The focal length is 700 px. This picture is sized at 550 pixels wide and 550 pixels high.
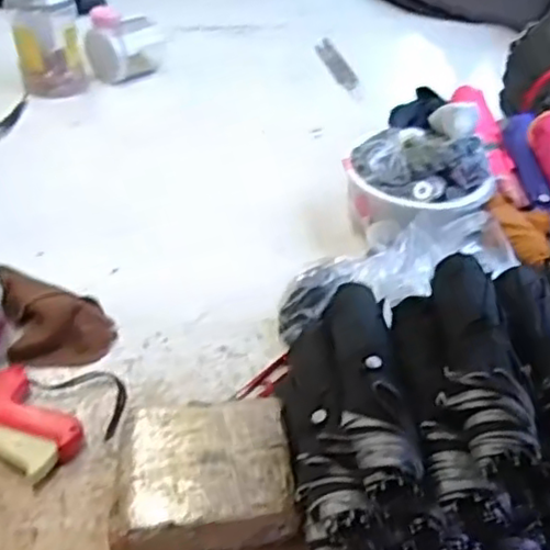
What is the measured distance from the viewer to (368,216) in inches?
35.14

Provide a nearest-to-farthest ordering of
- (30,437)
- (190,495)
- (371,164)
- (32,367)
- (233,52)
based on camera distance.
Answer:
(190,495)
(30,437)
(32,367)
(371,164)
(233,52)

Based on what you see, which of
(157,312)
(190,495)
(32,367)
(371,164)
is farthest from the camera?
(371,164)

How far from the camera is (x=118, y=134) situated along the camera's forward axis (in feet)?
3.79

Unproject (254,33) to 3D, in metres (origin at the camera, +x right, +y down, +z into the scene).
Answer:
(-0.034, -0.489, 1.513)

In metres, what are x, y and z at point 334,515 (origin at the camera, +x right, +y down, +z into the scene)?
(0.043, 0.174, 0.492)

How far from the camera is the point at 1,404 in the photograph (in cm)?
65.7

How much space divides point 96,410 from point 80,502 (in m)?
0.10

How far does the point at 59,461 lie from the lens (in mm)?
629

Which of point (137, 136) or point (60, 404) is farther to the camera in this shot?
point (137, 136)

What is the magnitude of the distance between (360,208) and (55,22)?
2.008ft

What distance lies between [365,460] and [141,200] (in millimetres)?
621

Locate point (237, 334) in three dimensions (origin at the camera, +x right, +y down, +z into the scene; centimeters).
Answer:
(-3.8, 6.6, 76.7)

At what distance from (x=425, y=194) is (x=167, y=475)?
0.48 m

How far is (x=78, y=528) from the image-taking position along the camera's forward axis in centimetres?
57.7

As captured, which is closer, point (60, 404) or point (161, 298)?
point (60, 404)

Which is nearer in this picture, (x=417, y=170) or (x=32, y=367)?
(x=32, y=367)

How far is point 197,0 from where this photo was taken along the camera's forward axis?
163.2 centimetres

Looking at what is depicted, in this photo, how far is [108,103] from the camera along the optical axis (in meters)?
1.22

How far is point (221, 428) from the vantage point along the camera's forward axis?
596 millimetres

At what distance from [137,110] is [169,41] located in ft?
0.82

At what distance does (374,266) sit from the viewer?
2.460 ft

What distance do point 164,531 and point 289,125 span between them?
788mm
